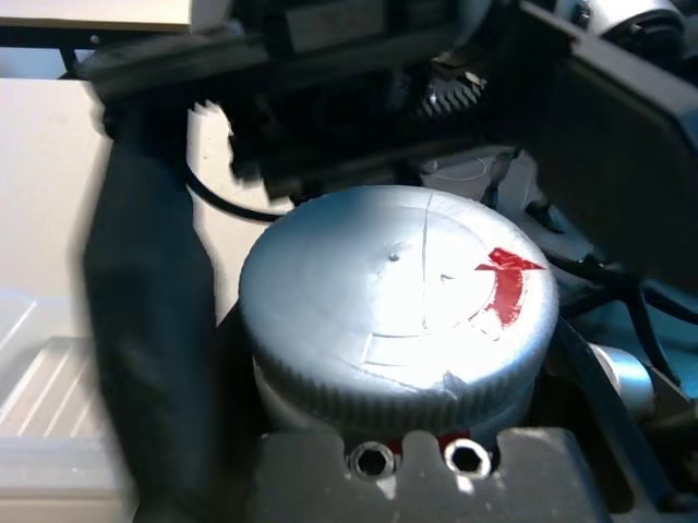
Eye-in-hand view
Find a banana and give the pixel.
not in frame
